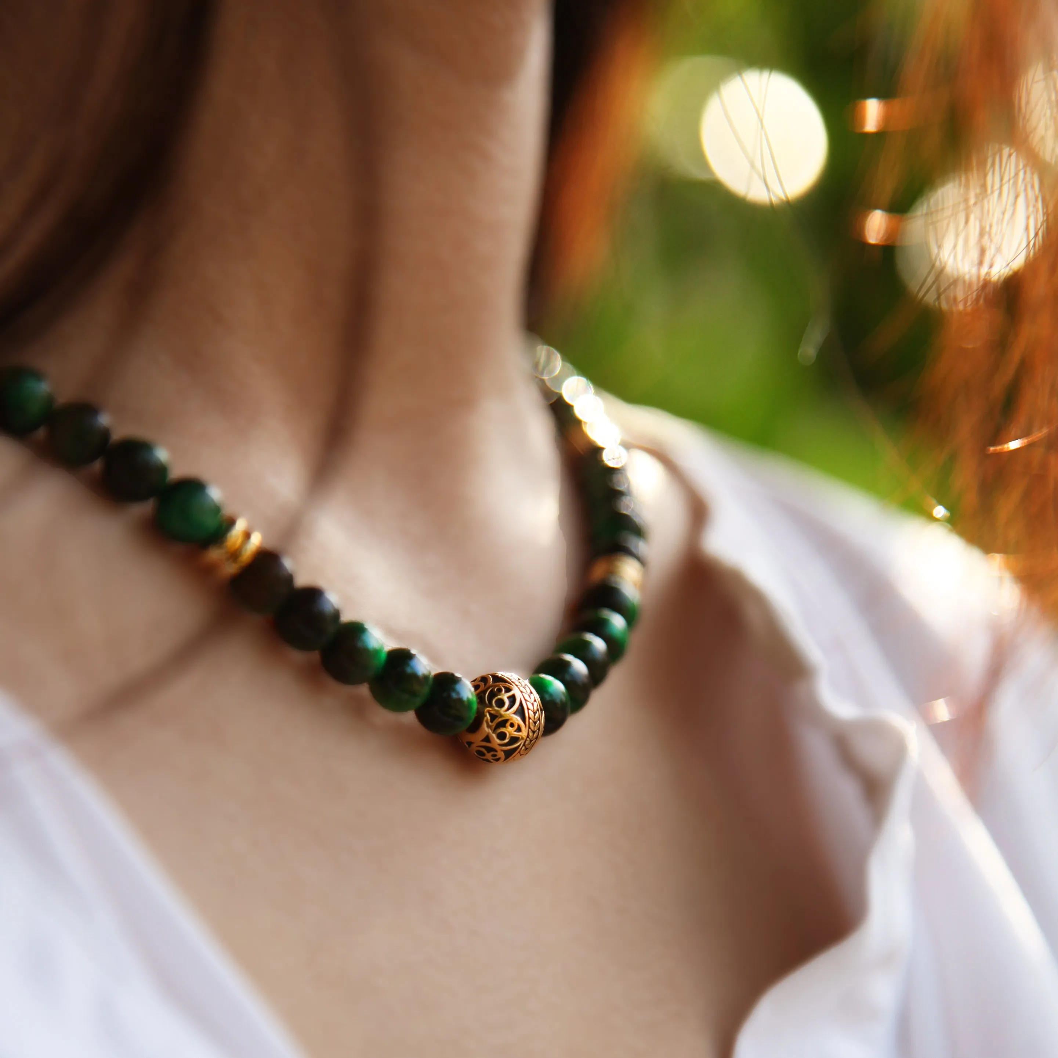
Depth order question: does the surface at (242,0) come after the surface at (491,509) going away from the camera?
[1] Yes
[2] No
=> [2] No
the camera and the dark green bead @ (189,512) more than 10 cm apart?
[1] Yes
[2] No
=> [1] Yes
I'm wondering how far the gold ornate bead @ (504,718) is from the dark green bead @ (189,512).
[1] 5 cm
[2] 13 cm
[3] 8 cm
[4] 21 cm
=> [1] 5 cm
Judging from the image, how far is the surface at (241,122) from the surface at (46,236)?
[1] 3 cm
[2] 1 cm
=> [1] 3 cm
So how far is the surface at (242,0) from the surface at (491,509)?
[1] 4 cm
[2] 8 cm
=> [2] 8 cm
